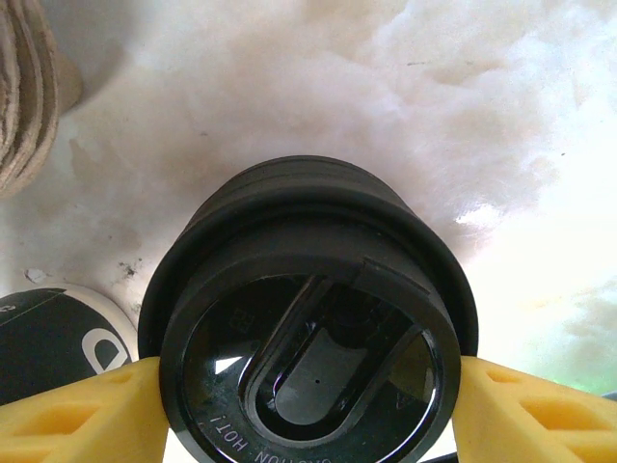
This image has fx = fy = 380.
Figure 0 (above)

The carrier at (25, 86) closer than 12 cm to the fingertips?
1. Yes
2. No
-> 1
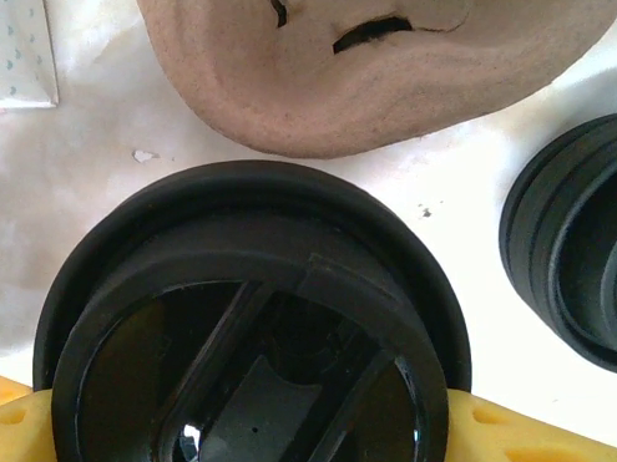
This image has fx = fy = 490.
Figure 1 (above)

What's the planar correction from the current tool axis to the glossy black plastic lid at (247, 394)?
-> left by 0.1 cm; up by 1.1 cm
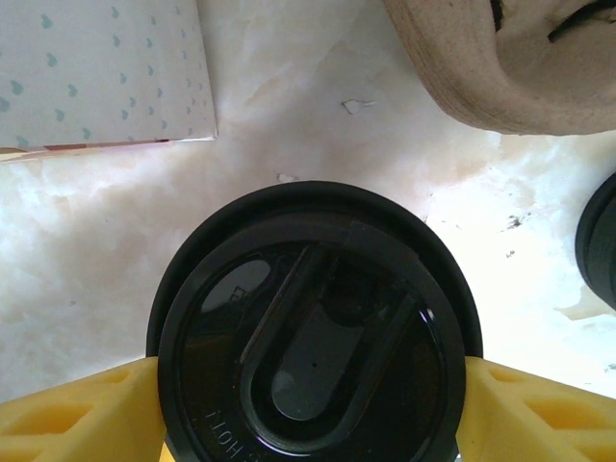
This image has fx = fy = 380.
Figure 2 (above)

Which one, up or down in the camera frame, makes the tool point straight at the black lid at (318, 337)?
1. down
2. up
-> 2
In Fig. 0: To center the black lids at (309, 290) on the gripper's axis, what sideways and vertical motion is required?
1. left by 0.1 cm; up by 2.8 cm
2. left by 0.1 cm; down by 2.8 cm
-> 1
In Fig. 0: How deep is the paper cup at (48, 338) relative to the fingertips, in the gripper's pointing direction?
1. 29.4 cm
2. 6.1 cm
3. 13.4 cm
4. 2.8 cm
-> 4
